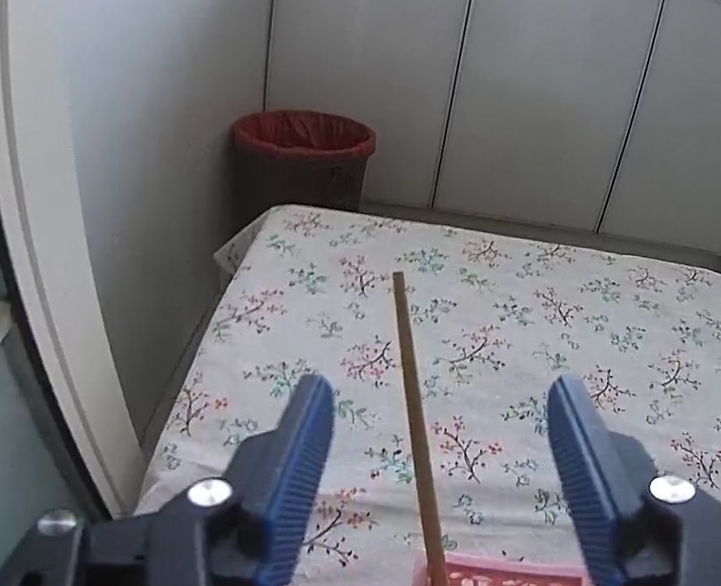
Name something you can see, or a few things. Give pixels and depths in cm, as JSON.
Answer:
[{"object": "floral tablecloth", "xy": [507, 316], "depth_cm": 49.8}, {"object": "red liner", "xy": [306, 132], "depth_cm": 103.2}]

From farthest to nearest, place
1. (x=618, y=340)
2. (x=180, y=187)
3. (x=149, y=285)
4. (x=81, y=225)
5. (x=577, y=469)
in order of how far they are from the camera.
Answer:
1. (x=180, y=187)
2. (x=149, y=285)
3. (x=618, y=340)
4. (x=81, y=225)
5. (x=577, y=469)

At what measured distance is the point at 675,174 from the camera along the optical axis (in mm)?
1057

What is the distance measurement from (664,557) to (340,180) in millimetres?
861

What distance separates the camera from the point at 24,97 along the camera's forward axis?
215 mm

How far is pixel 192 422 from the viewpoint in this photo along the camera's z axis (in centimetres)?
36.3

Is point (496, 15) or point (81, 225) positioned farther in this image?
point (496, 15)

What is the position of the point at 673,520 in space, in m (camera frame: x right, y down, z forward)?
(0.046, 0.036, 0.066)

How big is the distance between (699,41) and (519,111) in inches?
17.32

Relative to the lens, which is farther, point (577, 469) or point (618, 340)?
point (618, 340)

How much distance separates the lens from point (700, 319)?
515mm

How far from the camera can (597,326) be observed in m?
0.494

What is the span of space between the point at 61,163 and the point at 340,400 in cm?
25.4

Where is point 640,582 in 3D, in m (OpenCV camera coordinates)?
(0.038, 0.042, 0.060)

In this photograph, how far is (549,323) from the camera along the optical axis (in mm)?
493

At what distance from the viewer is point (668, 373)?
443 millimetres

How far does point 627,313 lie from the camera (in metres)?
0.515

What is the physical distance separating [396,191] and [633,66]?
0.586m
